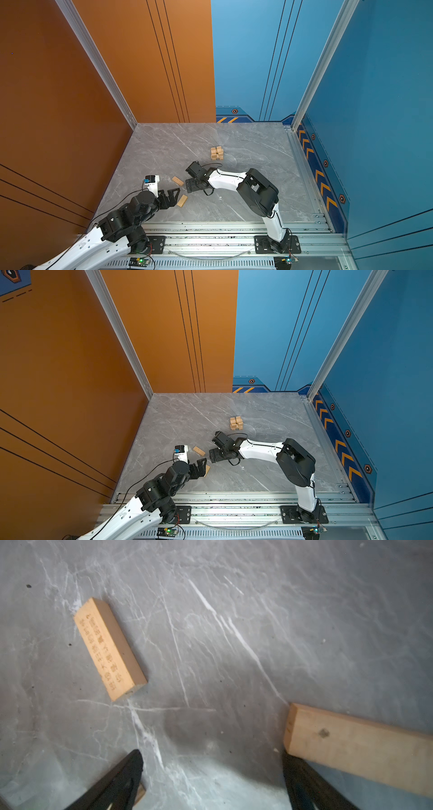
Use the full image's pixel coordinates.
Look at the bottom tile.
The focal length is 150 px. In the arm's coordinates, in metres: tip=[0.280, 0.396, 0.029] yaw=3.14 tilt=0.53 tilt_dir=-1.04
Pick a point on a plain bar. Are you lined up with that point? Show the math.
Plain bar: pixel (358, 748)
Going straight down, the gripper lands at: (216, 745)
Error right in the picture ≈ 0.079 m
Error up in the picture ≈ 0.013 m
Picture right, in the arm's axes = (cos(yaw), sin(yaw)) = (cos(3.14), sin(3.14)) = (-1.000, 0.002)
Picture up, in the arm's axes = (-sin(yaw), cos(yaw)) = (-0.002, -1.000)
Move = error right · picture right + error up · picture up = 0.079 · (-1.000, 0.002) + 0.013 · (-0.002, -1.000) = (-0.079, -0.013) m
Goal = tip + move = (0.280, 0.396) + (-0.079, -0.013) = (0.201, 0.383) m
Distance to move = √((-0.079)² + (-0.013)²) = 0.080 m
Lined up (within 0.02 m)? 0.080 ≥ 0.02, so no
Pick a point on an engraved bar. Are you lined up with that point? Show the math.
Engraved bar: pixel (109, 648)
Going straight down, the gripper lands at: (216, 745)
Error right in the picture ≈ -0.078 m
Error up in the picture ≈ 0.066 m
Picture right, in the arm's axes = (cos(yaw), sin(yaw)) = (cos(3.14), sin(3.14)) = (-1.000, 0.002)
Picture up, in the arm's axes = (-sin(yaw), cos(yaw)) = (-0.002, -1.000)
Move = error right · picture right + error up · picture up = -0.078 · (-1.000, 0.002) + 0.066 · (-0.002, -1.000) = (0.078, -0.066) m
Goal = tip + move = (0.280, 0.396) + (0.078, -0.066) = (0.358, 0.330) m
Distance to move = √(0.078² + (-0.066)²) = 0.102 m
Lined up (within 0.02 m)? 0.102 ≥ 0.02, so no
